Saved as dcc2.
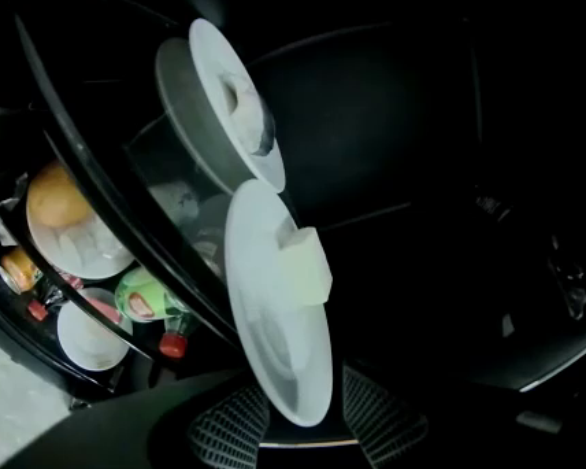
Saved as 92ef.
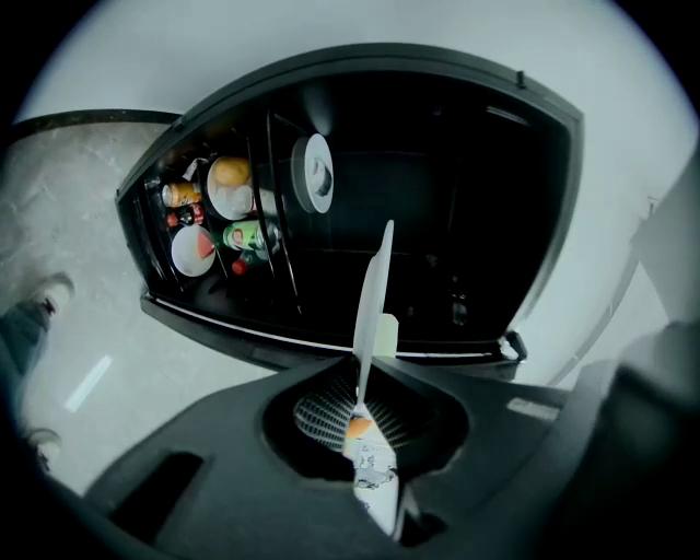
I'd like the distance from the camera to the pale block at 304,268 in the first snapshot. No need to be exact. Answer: It's roughly 0.14 m from the lens.
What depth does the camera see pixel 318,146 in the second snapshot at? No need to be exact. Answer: The camera is 0.25 m from pixel 318,146 in the second snapshot.
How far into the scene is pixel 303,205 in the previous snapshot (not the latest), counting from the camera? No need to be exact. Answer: The camera is 0.33 m from pixel 303,205 in the previous snapshot (not the latest).
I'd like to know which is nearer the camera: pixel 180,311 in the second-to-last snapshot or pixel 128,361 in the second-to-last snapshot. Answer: Pixel 180,311 in the second-to-last snapshot is in front.
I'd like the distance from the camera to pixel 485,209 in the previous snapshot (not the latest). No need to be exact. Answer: Roughly 0.22 m from the viewpoint.
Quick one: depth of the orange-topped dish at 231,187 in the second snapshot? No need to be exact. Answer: Looks like 0.26 m.
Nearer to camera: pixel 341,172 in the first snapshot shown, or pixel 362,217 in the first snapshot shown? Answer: pixel 341,172 in the first snapshot shown
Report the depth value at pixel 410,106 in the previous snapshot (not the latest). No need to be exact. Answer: Approximately 0.24 m.
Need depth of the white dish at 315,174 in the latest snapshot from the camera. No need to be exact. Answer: Roughly 0.26 m.
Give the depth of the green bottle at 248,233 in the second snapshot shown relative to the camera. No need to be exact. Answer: Roughly 0.29 m from the viewpoint.
